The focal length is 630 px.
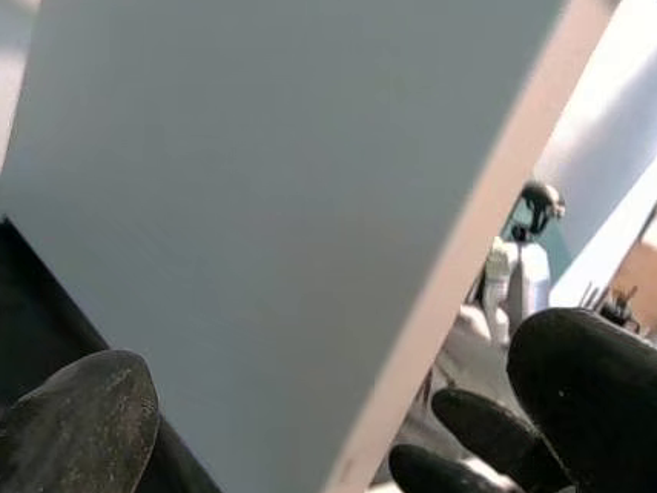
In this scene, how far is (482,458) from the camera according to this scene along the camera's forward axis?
295mm

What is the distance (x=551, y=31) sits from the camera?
221 millimetres

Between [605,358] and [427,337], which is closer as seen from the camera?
[605,358]

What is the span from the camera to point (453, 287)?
256 mm

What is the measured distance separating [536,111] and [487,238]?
52 millimetres

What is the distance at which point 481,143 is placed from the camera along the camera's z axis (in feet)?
0.771

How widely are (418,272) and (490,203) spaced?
1.49 inches

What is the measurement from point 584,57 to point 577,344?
17.7 centimetres

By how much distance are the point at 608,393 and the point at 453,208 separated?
162mm

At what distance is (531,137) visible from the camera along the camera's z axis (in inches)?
9.49

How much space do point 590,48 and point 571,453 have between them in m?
0.190

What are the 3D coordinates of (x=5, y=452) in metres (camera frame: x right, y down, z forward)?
(-0.036, 0.023, 0.065)

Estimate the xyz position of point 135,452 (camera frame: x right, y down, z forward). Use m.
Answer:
(-0.028, 0.031, 0.089)

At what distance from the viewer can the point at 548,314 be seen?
99mm

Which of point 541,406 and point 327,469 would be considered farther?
point 327,469

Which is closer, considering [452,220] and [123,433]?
[123,433]

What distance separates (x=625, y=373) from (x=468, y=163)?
164 millimetres

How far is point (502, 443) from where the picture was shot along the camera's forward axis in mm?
287

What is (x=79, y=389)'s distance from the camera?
0.260 ft

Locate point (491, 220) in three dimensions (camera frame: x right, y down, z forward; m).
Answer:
(0.065, -0.010, 0.251)

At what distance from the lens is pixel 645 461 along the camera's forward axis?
0.243 ft
